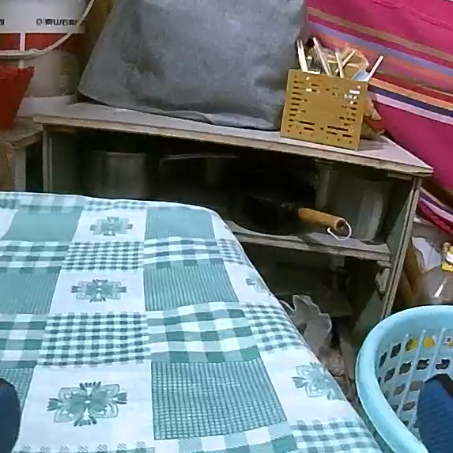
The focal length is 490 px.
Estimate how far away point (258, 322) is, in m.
0.39
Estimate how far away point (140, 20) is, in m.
0.94
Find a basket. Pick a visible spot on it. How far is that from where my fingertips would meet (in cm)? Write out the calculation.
Where the fingertips would meet: at (220, 370), depth: about 12.9 cm
Basket: at (322, 107), depth: about 87.8 cm
Forward = object depth - fingertip depth = 87.8 - 12.9 = 74.9 cm
Right of the fingertips: about 19.8 cm
Down from the fingertips: about -27.7 cm
Total distance = sqrt(forward^2 + right^2 + down^2) = sqrt(74.9^2 + 19.8^2 + (-27.7)^2) = 82.3 cm
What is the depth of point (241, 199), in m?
1.02
